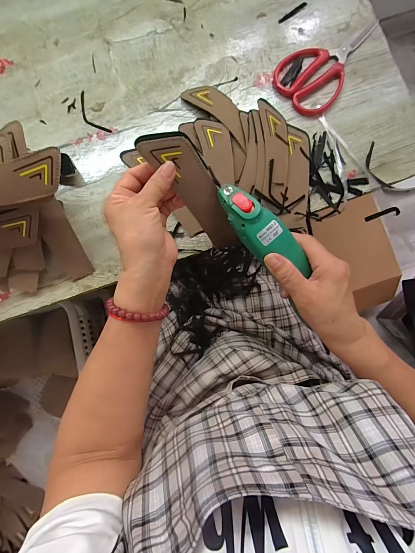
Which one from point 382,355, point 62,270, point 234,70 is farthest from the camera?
point 234,70

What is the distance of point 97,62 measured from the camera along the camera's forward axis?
428 mm

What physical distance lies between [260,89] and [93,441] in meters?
0.508

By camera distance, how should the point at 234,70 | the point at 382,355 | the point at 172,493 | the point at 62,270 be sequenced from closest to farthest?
the point at 172,493 → the point at 382,355 → the point at 62,270 → the point at 234,70

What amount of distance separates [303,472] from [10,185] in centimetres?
36.5

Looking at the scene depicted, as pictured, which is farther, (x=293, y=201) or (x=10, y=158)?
(x=293, y=201)

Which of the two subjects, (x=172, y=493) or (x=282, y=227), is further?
(x=282, y=227)

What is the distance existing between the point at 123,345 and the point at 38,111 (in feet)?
1.283

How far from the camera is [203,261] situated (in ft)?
1.304

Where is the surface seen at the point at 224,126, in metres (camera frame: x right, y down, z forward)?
(0.025, -0.217, 0.402)

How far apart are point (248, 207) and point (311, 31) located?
15.01 inches

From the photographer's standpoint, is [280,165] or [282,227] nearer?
[282,227]

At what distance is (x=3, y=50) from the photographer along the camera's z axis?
0.430 metres

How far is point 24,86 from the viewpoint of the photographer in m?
0.424

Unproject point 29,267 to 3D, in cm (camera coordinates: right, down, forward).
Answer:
(-23.7, -1.3, 37.0)

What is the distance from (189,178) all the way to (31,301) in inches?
11.25

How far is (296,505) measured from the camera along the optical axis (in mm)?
169

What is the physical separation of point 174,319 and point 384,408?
10.60 inches

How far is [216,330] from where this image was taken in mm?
429

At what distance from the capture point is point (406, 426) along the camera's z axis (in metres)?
0.208

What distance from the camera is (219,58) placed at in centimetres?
43.4

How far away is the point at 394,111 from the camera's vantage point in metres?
0.431

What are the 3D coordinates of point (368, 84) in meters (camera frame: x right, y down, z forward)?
(0.252, -0.300, 0.435)
